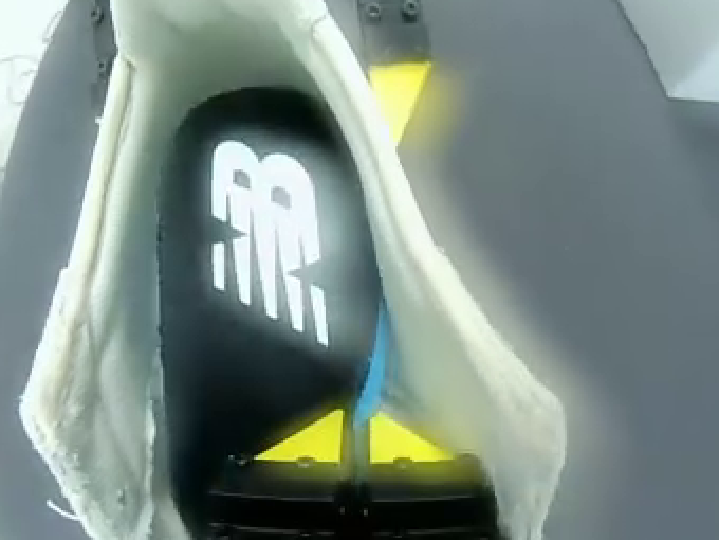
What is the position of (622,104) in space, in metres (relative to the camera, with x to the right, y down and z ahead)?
(0.135, -0.083, 0.188)

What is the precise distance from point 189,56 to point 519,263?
0.460 ft

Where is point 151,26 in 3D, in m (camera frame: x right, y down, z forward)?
(-0.053, -0.061, 0.092)

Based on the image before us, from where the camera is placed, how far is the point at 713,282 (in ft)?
0.545

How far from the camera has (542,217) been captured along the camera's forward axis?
175mm

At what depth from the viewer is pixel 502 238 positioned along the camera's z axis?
17.4cm

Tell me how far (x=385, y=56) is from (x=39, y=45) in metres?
1.770

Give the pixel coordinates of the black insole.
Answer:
(271,270)

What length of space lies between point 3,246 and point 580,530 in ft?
0.999

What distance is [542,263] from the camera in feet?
0.561

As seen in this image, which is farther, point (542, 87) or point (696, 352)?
point (542, 87)

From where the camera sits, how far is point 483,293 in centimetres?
16.9

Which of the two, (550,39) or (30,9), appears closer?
(550,39)

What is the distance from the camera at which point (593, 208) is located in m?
0.176

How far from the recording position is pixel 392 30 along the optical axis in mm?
127

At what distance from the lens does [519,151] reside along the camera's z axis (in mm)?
183

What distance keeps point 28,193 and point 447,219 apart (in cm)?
21.2

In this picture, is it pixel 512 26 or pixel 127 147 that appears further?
pixel 512 26
